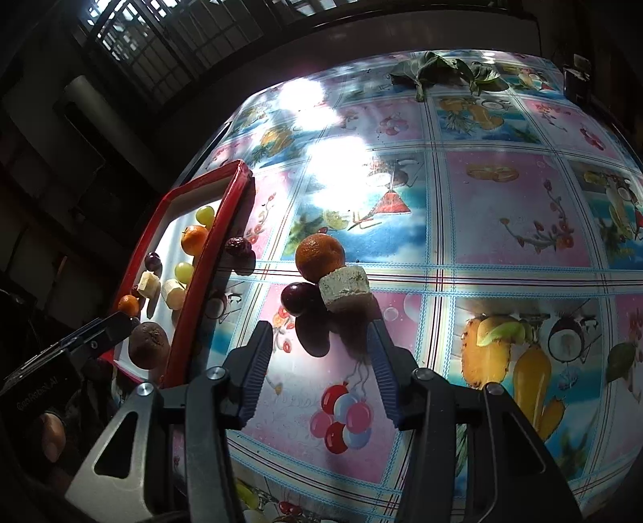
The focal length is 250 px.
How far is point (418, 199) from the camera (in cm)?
19.0
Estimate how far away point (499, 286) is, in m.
0.13
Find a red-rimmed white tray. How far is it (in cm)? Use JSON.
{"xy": [177, 215], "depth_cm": 36.8}
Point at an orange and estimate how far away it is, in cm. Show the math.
Location: (320, 255)
Endpoints: (298, 268), (339, 243)
Apparent span = √((339 − 298)² + (268 − 243)²) = 48 px
True span ≈ 3.3 cm
Distance from the camera = focal length × true span ÷ apparent span = 250 × 3.3 ÷ 48 = 17.2 cm
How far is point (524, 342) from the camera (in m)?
0.11
